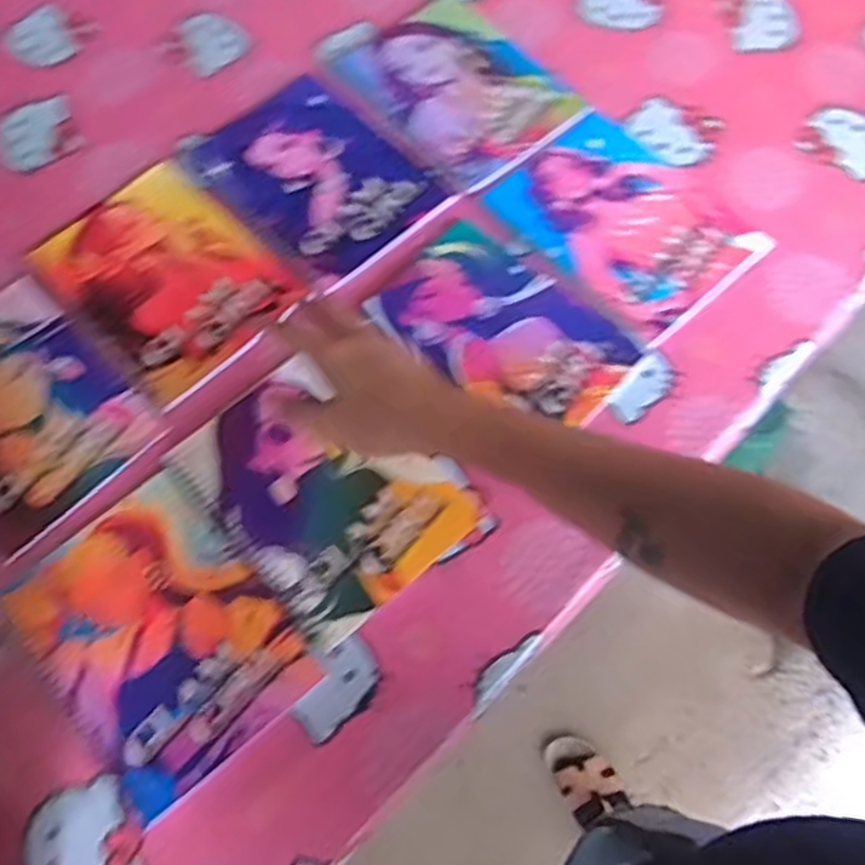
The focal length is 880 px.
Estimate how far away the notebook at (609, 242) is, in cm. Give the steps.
Edges: (532, 154), (709, 298)
True size ≈ 19.0 cm
Apparent size = √((709 − 532)² + (298 − 154)²) = 228 px
Depth = focal length × true size ÷ apparent size = 880 × 19.0 ÷ 228 = 73.3 cm
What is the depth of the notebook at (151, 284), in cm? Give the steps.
Edges: (101, 201), (233, 355)
True size ≈ 16.6 cm
Apparent size = √((233 − 101)² + (355 − 201)²) = 203 px
Depth = focal length × true size ÷ apparent size = 880 × 16.6 ÷ 203 = 72.0 cm
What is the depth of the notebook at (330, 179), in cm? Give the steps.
Edges: (180, 153), (448, 196)
True size ≈ 23.5 cm
Apparent size = √((448 − 180)² + (196 − 153)²) = 271 px
Depth = focal length × true size ÷ apparent size = 880 × 23.5 ÷ 271 = 76.3 cm
